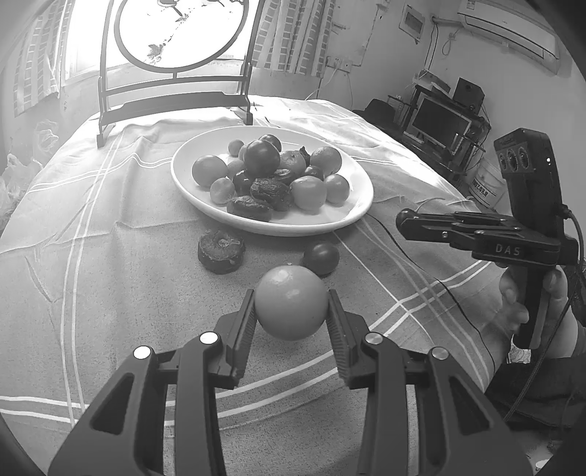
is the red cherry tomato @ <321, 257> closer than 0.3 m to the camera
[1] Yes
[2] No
1
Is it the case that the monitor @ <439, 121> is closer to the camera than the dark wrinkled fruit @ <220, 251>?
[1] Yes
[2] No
2
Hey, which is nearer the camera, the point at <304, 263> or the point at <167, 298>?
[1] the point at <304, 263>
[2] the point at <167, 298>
2
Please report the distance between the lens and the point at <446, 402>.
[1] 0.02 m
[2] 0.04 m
2
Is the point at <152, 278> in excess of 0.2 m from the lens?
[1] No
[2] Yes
1
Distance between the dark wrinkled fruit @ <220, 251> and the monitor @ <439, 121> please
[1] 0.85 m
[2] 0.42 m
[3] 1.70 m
3
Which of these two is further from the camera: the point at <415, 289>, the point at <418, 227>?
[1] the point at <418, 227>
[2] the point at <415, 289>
2
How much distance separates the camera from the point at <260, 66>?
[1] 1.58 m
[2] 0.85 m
2
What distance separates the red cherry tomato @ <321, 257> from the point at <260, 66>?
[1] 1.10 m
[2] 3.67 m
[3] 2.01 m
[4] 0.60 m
1
